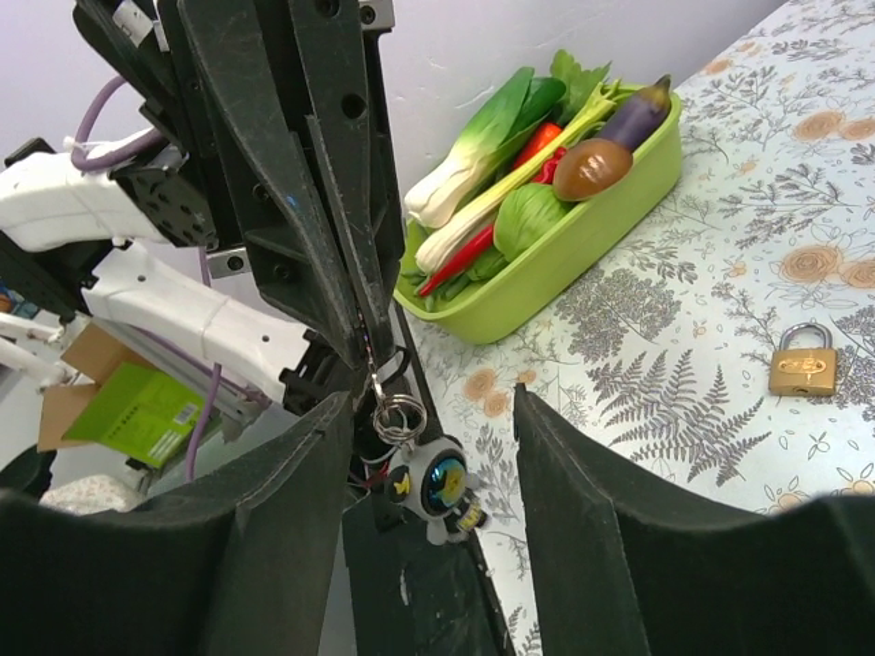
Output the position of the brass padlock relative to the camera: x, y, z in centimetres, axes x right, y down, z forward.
[23.9, 2.5, 34.7]
